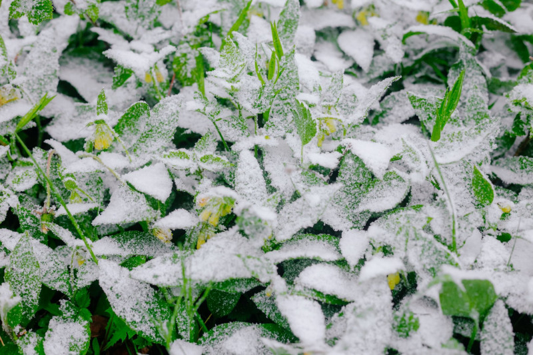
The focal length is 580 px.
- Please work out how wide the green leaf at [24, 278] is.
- About 24 millimeters, judging by the image.
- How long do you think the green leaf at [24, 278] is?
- It's about 61 millimeters long.
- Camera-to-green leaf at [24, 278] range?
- Roughly 394 millimeters.
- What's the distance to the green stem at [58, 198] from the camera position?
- The green stem at [58, 198] sits about 384 millimeters away.
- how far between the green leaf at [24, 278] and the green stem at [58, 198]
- I'd say 61 millimeters.
